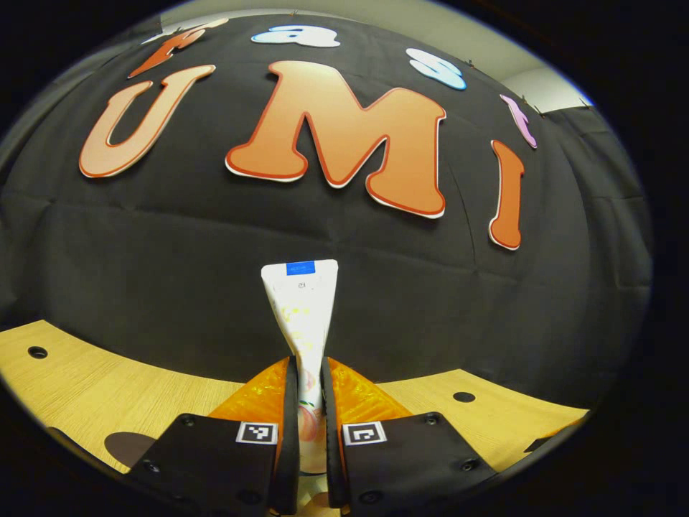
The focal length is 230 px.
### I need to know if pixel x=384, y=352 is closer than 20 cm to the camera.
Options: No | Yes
No

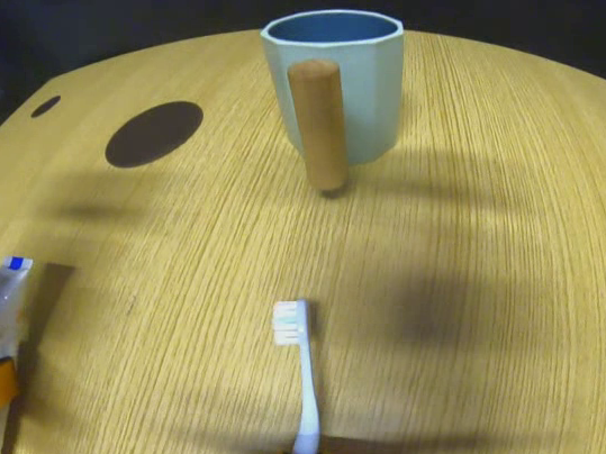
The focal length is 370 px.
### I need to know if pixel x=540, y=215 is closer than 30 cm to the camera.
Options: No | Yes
Yes

